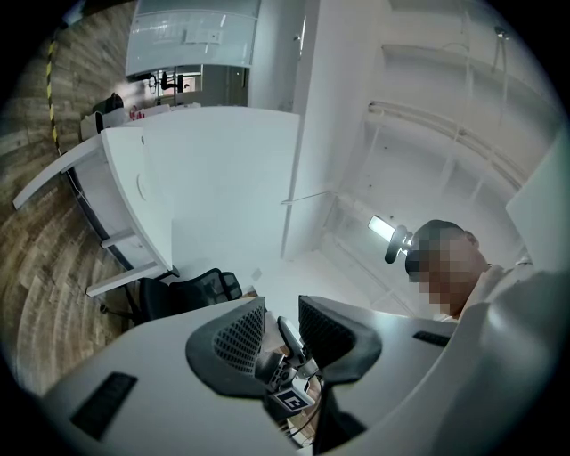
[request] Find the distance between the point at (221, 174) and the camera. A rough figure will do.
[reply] Around 1.2 metres.
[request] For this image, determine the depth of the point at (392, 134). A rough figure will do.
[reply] Depth: 1.5 metres.
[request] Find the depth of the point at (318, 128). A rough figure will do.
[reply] That's 1.4 metres.
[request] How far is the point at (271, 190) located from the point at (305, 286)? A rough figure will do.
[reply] That's roughly 1.9 metres.
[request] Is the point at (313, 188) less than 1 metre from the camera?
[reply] Nope
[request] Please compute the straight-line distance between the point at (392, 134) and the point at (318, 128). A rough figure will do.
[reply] I get 1.3 metres.
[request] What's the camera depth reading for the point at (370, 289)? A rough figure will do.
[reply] I'd estimate 2.2 metres.
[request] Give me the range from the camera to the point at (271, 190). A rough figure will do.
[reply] Roughly 1.6 metres from the viewpoint.
